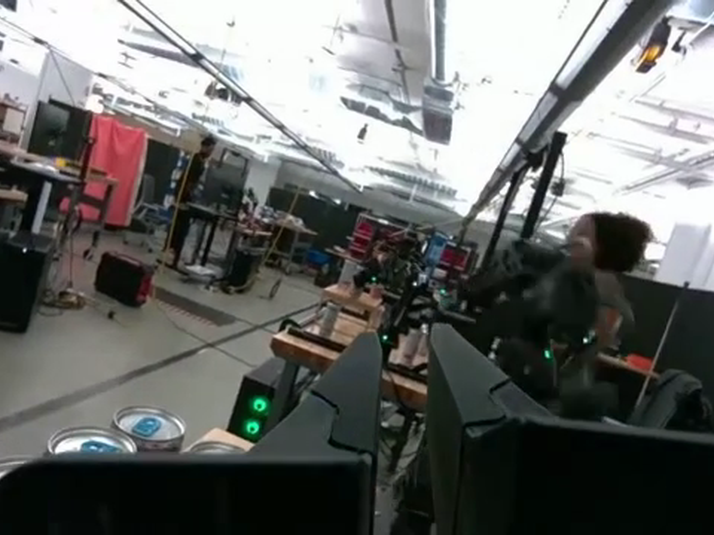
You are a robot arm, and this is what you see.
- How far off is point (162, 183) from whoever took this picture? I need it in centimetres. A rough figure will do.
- Approx. 564 centimetres.
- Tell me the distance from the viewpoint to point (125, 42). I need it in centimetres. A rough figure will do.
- Approx. 511 centimetres.
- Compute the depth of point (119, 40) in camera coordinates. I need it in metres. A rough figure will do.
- Approx. 5.11 metres.
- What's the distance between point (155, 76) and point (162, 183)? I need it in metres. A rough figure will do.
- Approx. 1.20 metres.
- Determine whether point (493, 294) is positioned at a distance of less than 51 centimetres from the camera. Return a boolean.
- False
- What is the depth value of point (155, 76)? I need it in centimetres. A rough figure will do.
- Approx. 531 centimetres.
